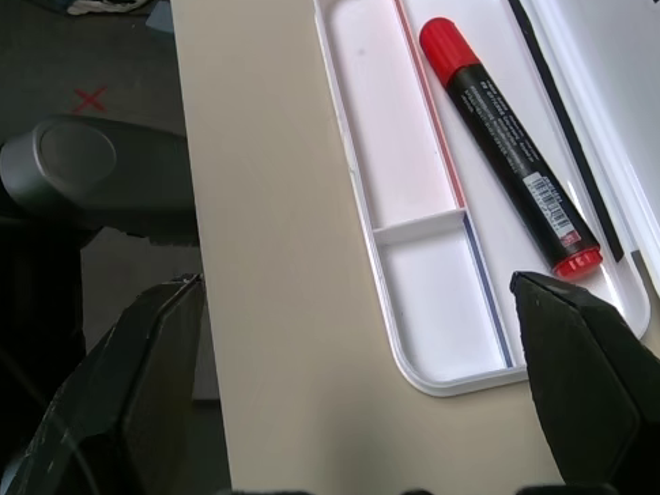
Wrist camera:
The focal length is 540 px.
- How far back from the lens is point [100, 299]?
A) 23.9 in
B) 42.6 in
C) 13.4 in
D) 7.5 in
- B)
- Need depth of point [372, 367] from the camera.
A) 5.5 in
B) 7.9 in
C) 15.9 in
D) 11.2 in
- B)
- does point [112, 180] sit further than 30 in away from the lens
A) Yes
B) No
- B)
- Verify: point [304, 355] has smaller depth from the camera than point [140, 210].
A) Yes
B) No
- A)
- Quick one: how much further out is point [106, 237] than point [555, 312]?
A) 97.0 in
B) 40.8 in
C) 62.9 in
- B)
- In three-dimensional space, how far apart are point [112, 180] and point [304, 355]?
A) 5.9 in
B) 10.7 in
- B)
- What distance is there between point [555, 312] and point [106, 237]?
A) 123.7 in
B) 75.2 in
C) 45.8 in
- C)
